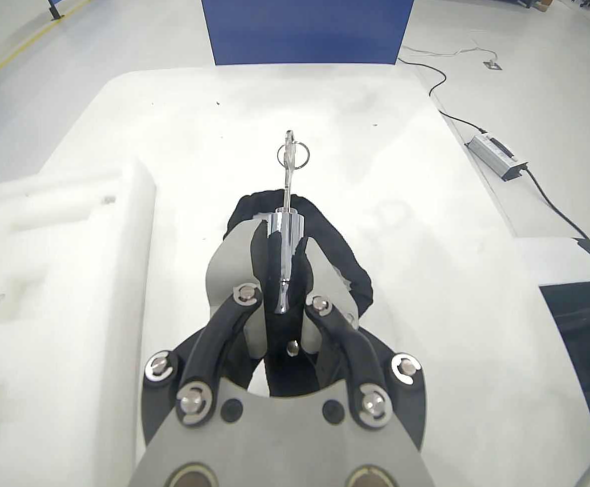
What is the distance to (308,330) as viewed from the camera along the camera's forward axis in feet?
0.29

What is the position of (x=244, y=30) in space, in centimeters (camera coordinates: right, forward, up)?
(-10.2, 46.2, 43.5)

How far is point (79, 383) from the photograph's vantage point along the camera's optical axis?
0.474ft

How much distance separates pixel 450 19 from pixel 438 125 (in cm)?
313.8

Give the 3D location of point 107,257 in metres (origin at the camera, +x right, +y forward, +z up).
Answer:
(-0.163, 0.196, -0.012)

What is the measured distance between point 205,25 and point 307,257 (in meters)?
2.96

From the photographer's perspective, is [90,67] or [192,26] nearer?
[90,67]

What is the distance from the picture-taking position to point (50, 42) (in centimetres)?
207.4

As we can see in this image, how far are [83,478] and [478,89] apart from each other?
2.32 metres

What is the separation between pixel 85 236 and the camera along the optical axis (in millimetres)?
211

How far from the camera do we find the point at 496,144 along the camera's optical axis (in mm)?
1168

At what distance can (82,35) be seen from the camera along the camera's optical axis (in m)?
2.11

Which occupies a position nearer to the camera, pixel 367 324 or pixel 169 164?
pixel 367 324

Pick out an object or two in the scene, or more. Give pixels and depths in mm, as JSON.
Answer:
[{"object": "lock", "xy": [288, 226], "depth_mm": 122}, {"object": "key", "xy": [289, 159], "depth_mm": 133}]

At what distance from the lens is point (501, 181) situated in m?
1.14

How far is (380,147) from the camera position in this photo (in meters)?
0.33

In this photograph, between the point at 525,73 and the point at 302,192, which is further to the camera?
the point at 525,73

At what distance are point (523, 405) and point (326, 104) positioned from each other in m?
0.43
